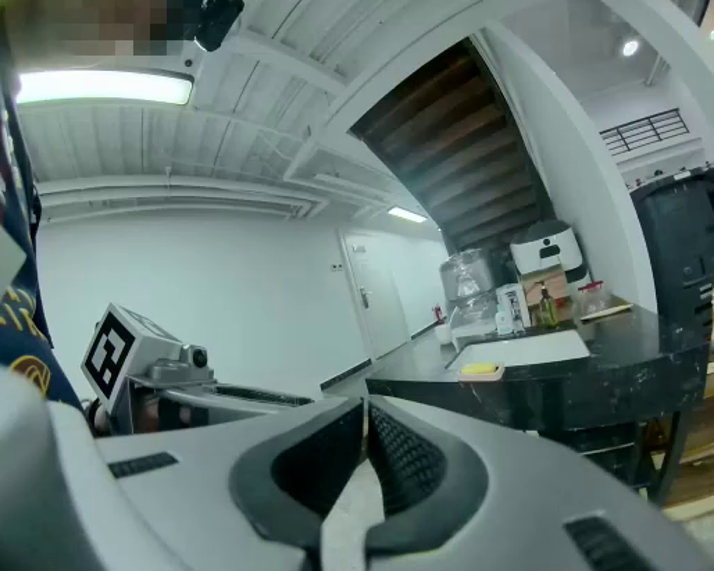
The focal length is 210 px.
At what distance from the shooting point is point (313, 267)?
2754 millimetres

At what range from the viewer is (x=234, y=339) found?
1.90 m

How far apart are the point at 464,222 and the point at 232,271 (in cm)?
281.0

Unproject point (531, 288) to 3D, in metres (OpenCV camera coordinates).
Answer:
(1.205, 0.007, 1.185)

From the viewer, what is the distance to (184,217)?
1.83 meters

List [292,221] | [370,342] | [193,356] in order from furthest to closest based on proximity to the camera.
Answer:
[370,342] → [292,221] → [193,356]

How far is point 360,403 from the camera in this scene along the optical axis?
3.97 inches

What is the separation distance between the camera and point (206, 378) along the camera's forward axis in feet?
0.53

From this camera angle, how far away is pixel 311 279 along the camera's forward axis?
105.71 inches

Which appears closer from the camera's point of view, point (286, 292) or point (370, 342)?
point (286, 292)

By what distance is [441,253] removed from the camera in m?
5.38

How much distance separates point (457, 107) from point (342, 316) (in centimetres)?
266.5

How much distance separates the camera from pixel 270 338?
2143 millimetres

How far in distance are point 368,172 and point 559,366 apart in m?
2.96

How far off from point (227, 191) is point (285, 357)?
6.156ft

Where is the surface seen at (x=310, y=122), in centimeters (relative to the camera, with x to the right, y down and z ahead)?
(-42.4, -143.3, 158.9)

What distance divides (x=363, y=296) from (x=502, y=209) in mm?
2239

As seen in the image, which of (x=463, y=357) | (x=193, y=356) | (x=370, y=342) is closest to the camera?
(x=193, y=356)

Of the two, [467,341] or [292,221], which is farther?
[292,221]

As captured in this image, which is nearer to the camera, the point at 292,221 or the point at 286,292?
the point at 286,292

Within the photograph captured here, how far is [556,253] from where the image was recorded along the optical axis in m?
1.17

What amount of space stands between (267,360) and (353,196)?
2.33 m

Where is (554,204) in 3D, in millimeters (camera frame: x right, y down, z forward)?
(2258, -969, 1764)
